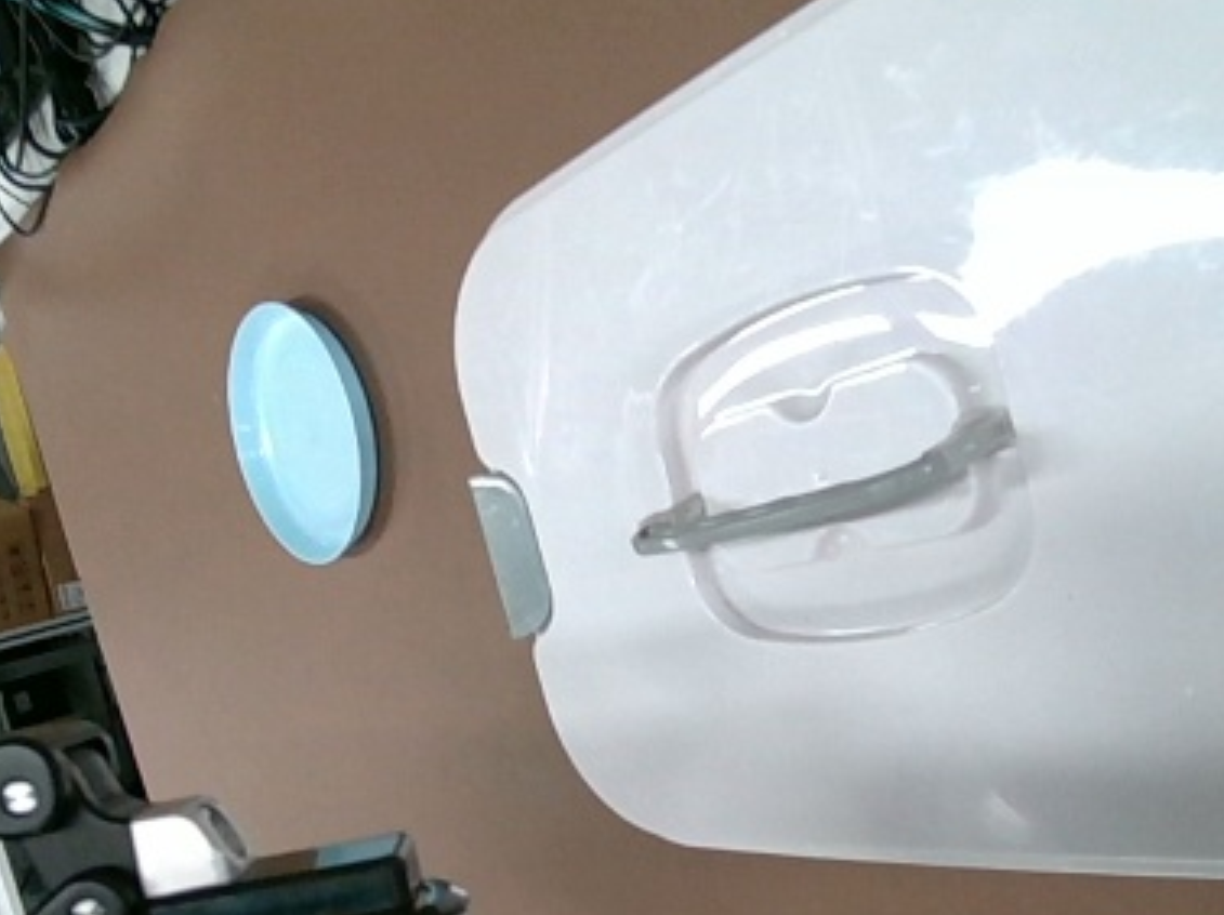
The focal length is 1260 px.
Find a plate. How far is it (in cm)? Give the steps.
Position in the image: (300, 400)
Opposite edges: (285, 306), (322, 563)
Size in the image = √((322 - 285)² + (563 - 306)²) = 260 px
Real size ≈ 18.3 cm
Depth = focal length × real size / size in the image = 1260 × 18.3 / 260 = 88.7 cm
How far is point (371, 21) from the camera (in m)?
0.73
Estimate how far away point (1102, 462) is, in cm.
29.9
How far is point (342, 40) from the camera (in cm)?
75.2
